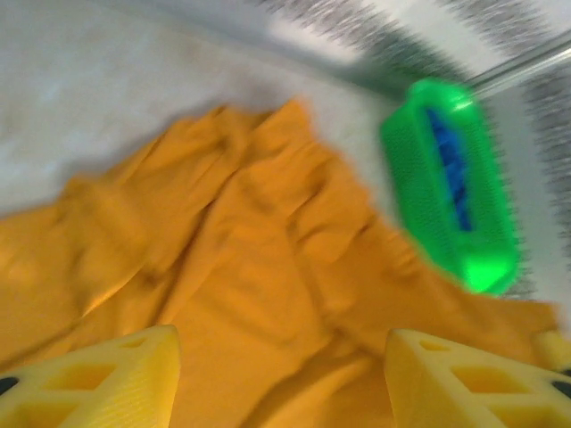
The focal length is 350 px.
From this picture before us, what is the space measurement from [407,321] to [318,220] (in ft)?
0.51

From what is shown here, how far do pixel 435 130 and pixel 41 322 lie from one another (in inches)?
22.41

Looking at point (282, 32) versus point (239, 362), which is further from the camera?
point (282, 32)

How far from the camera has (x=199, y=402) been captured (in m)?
0.33

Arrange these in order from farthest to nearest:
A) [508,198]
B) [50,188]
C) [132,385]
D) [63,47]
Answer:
[508,198]
[63,47]
[50,188]
[132,385]

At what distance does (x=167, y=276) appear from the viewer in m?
0.33

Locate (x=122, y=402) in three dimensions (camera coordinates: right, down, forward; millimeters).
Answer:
(-28, 34, 63)

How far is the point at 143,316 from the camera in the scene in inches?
12.26

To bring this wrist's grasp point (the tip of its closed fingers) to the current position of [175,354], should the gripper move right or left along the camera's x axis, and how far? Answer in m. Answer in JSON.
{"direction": "left", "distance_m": 0.028}

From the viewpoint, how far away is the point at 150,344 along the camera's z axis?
0.08 m

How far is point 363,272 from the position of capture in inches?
17.01

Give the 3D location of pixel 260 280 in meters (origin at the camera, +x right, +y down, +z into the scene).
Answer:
(-0.021, 0.073, 0.402)

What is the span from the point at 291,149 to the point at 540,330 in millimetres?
314

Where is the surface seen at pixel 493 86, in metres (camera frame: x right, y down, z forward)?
(0.434, -0.265, 0.704)

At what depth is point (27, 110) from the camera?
0.970 ft

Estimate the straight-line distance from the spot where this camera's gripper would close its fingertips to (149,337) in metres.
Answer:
0.03

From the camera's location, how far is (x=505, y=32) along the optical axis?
1.913ft

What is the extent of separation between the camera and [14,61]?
297 mm

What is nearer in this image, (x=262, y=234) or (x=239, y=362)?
(x=239, y=362)

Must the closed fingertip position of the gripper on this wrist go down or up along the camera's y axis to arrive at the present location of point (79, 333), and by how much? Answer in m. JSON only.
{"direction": "down", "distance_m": 0.060}

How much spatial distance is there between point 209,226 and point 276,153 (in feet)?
0.38

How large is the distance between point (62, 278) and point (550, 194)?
77.5cm

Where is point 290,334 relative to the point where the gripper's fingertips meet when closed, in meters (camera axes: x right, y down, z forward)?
(0.012, 0.104, 0.317)

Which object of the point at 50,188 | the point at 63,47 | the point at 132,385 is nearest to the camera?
the point at 132,385

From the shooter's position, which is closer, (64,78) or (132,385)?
(132,385)

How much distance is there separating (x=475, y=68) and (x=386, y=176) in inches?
11.89

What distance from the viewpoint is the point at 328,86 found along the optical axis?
1.847ft
